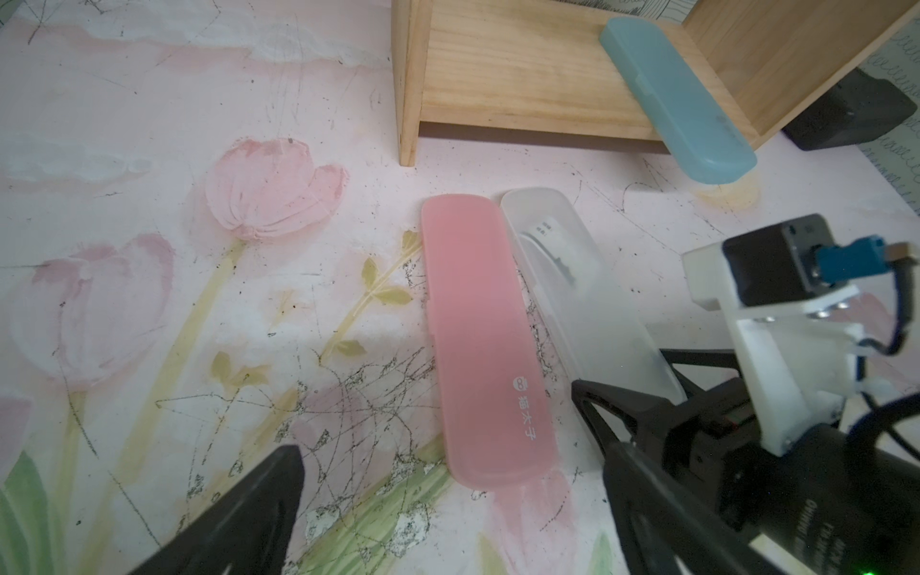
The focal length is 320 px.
On a centred gripper, which side is a bumper pad against the light blue case near (704, 140) least needed, left or right?
Left.
Is the part of the light blue case near (704, 140) lost if only the right half of the frame is kept?
No.
